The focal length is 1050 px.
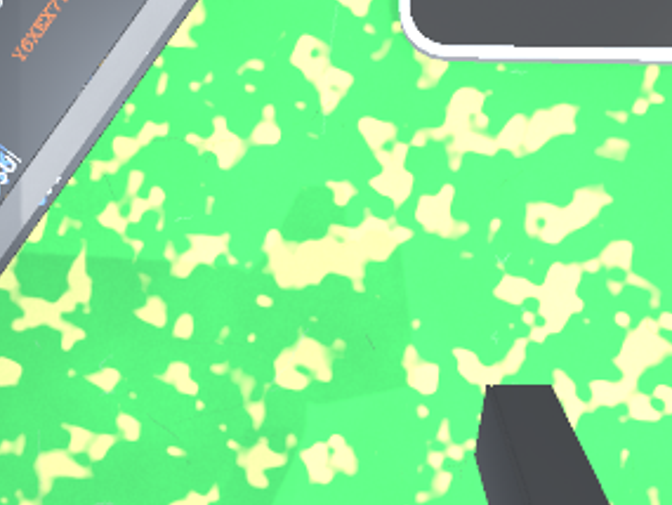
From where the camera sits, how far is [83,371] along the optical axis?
229 mm

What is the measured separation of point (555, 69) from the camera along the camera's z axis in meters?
0.225

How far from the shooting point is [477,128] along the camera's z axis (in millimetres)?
226

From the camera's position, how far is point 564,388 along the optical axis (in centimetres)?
22.4

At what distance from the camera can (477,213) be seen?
0.226 metres

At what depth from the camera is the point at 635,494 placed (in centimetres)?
22.3

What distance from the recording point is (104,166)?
0.754 ft

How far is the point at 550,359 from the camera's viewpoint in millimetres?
225
